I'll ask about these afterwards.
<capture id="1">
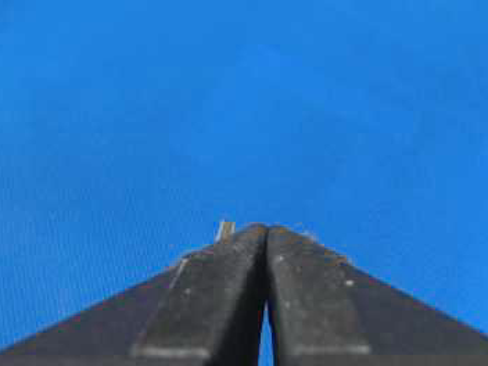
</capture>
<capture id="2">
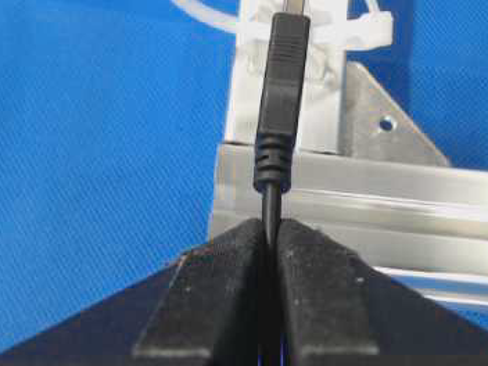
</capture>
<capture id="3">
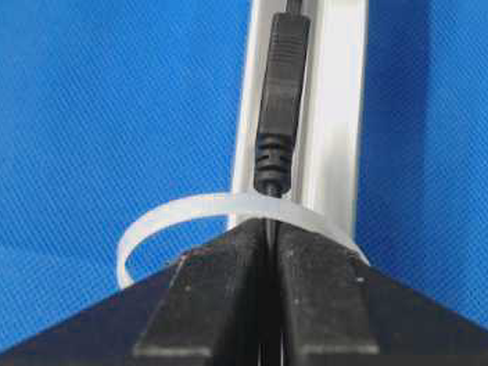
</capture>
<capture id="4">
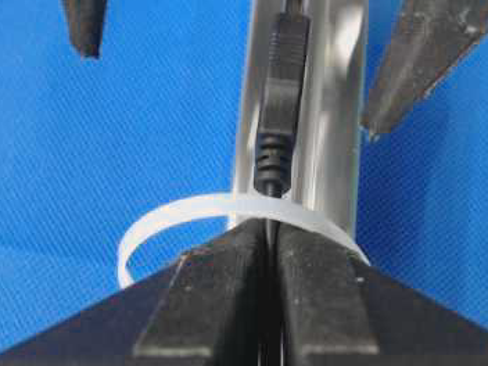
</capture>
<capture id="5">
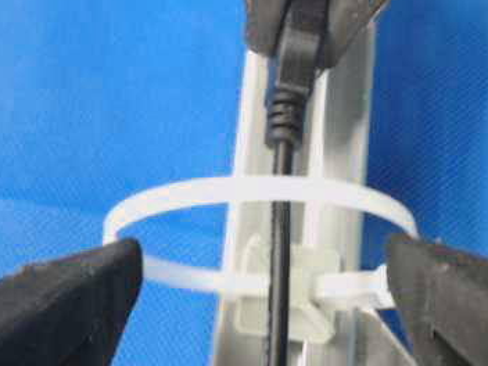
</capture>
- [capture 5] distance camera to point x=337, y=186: 17.1 cm
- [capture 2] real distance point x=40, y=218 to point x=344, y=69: 9.1 cm
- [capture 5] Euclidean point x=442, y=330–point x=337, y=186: 4.9 cm
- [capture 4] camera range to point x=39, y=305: 22.3 cm
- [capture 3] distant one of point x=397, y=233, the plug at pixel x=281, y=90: point x=397, y=233
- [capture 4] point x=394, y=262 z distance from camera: 23.4 cm
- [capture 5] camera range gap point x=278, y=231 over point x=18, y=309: 7.4 cm
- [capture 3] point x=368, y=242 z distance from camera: 23.6 cm
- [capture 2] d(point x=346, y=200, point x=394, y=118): 2.7 cm
